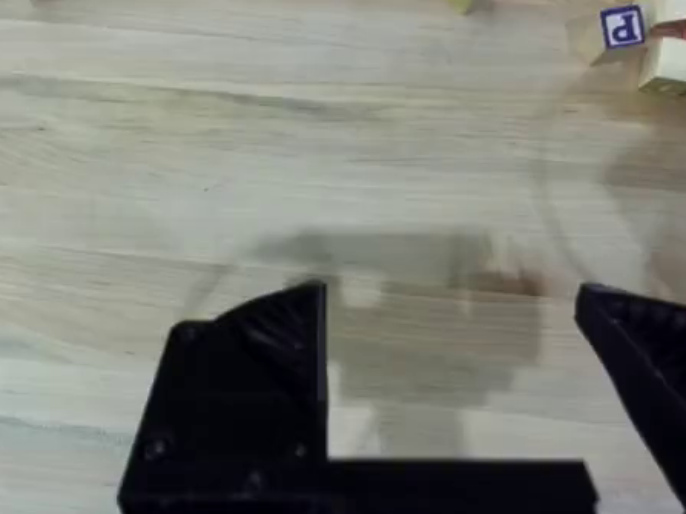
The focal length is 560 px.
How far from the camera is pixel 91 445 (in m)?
0.43

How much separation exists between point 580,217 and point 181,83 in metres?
0.33

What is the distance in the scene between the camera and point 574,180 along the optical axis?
435 mm

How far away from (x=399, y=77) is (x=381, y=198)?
0.317 feet

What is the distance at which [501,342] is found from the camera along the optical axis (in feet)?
1.40

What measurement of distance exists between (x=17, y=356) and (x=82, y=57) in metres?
0.24

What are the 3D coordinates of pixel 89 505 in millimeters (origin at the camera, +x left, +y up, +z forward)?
(196, -192, 424)

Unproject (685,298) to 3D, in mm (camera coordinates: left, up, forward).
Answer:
(-258, -31, 429)

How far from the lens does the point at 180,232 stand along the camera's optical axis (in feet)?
1.43

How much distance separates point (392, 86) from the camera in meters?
0.44

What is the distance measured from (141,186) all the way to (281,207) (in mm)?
112

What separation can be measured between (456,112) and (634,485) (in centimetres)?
31.2

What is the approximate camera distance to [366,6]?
0.45 metres

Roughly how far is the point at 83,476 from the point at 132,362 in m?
0.10

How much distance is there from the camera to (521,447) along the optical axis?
1.391 feet

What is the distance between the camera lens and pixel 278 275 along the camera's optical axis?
43.3cm

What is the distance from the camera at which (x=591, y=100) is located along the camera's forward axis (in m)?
0.44

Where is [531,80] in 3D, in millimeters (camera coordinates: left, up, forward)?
(-146, 137, 440)
